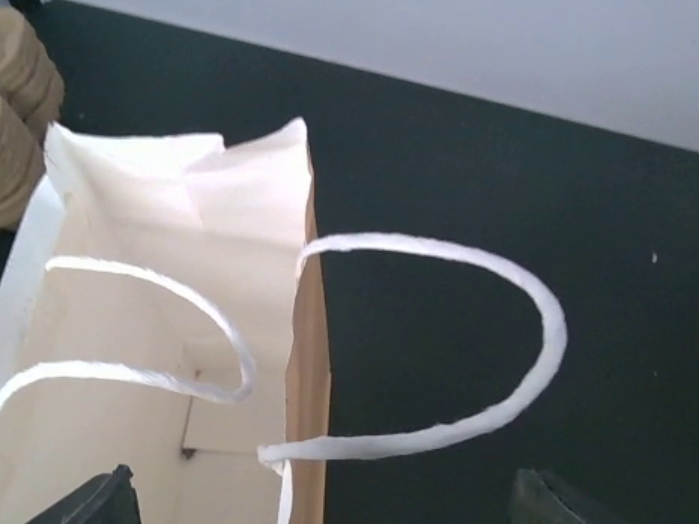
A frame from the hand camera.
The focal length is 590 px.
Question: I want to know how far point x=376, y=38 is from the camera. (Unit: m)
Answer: 0.643 m.

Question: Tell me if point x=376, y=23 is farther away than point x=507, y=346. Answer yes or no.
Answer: Yes.

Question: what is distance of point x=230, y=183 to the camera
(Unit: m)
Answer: 0.252 m.

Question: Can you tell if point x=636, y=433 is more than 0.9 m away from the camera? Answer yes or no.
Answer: No.

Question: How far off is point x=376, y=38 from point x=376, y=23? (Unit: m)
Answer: 0.017 m.

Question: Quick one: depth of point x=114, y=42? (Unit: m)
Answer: 0.728 m.

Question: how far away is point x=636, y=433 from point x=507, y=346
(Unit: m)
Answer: 0.111 m.

